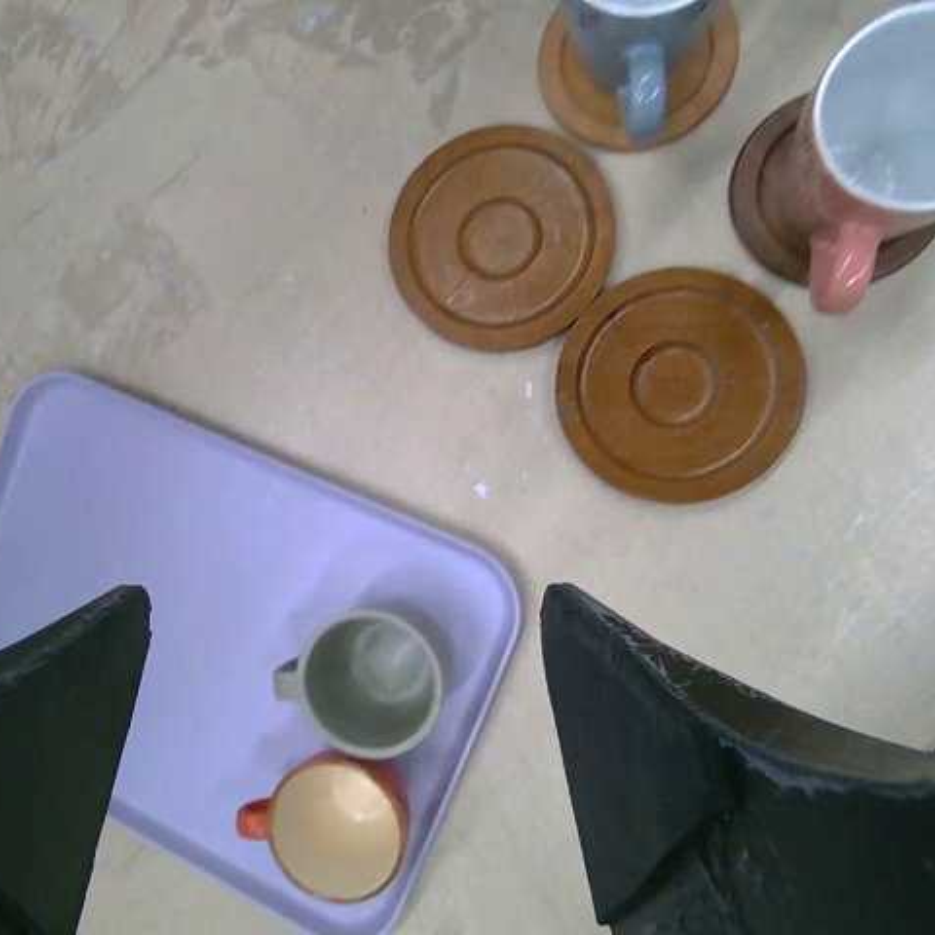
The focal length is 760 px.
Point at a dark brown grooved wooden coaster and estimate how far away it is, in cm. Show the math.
Location: (680, 369)
Opposite edges: (558, 385), (805, 385)
Apparent size = 805 - 558 = 247 px
Real size: about 10.8 cm
Depth = focal length * real size / apparent size = 760 * 10.8 / 247 = 33.2 cm
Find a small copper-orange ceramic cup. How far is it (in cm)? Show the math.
Location: (334, 822)
Opposite edges: (293, 769), (380, 889)
Apparent size = sqrt((380 - 293)^2 + (889 - 769)^2) = 148 px
Real size: about 6.4 cm
Depth = focal length * real size / apparent size = 760 * 6.4 / 148 = 32.9 cm
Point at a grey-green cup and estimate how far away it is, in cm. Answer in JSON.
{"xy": [365, 676], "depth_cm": 38.4}
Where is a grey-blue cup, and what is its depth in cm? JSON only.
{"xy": [630, 39], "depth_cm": 28.8}
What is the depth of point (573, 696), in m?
0.124
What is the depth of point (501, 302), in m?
0.367
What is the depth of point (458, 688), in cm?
37.9
